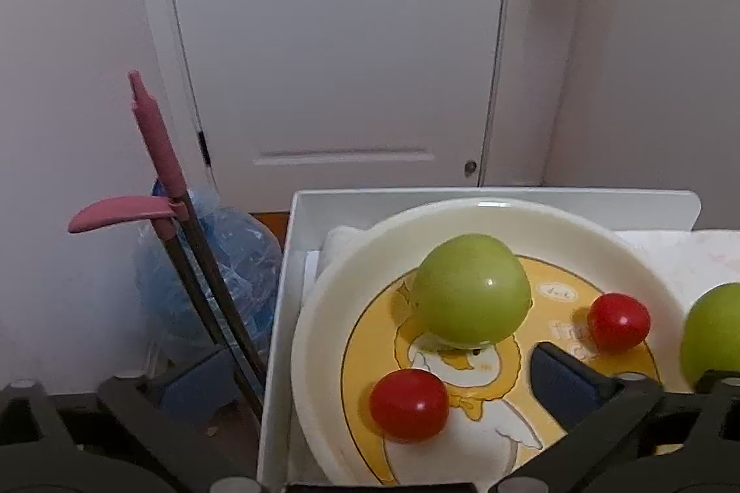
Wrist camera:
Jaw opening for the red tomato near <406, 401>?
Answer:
3.3cm
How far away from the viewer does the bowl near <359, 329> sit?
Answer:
24.0cm
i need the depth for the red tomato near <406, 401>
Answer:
18.9cm
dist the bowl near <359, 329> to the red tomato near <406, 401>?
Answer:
5.9cm
